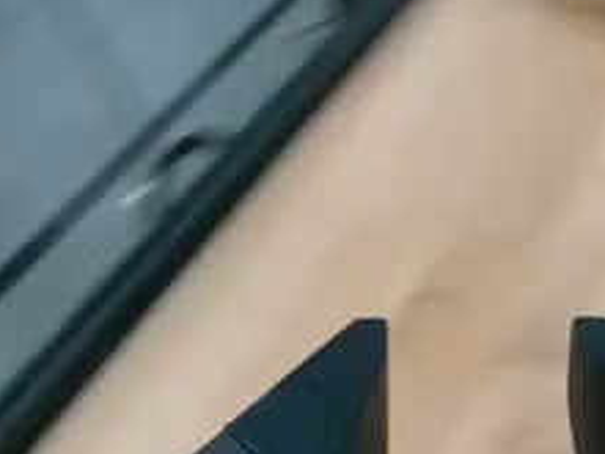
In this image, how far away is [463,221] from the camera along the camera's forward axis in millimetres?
429

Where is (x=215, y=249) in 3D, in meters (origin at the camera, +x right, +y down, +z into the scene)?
(-0.042, 0.011, 0.460)

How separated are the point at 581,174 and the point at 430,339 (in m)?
0.122

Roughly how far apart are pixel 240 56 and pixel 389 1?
5.900 ft

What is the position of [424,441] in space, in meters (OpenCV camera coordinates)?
(0.049, 0.084, 0.348)

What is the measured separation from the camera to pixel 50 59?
2583 mm

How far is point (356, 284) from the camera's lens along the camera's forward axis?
41.8 centimetres

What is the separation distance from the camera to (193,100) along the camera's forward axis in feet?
7.336

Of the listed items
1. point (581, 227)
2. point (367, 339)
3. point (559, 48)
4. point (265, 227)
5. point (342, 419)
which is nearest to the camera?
point (342, 419)

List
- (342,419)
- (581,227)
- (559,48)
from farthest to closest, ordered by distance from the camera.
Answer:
1. (559,48)
2. (581,227)
3. (342,419)

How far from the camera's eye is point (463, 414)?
1.155 ft

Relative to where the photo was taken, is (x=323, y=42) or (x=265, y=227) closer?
(x=265, y=227)

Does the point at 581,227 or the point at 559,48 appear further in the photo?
the point at 559,48

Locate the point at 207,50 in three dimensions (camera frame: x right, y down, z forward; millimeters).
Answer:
(-244, -466, 2395)

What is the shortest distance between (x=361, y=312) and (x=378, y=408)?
1.040ft

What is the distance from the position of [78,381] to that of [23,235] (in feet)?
5.533

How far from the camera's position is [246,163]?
48.3 centimetres

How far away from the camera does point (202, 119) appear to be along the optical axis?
85.25 inches

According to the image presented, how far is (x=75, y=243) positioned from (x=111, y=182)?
192 millimetres

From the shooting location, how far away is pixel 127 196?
2.022m

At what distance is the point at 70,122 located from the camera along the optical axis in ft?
7.570

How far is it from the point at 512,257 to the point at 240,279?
0.131 meters
